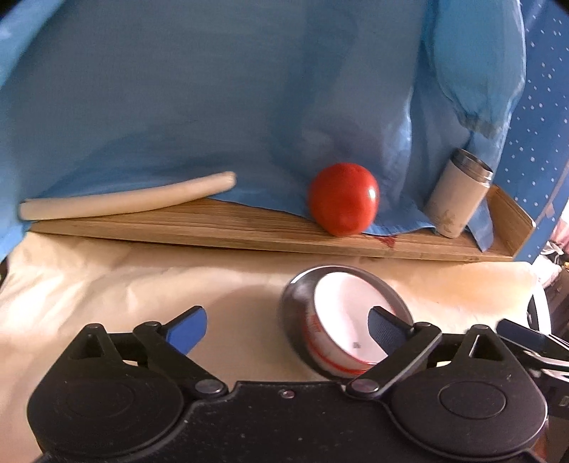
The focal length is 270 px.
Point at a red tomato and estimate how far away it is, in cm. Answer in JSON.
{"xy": [344, 192], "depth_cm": 23.6}
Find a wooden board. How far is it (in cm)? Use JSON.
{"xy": [202, 222], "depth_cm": 24.0}
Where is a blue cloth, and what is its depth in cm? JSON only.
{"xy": [123, 95], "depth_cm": 17.6}
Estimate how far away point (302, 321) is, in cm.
19.9
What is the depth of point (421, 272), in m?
0.32
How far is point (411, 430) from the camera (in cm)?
4.1
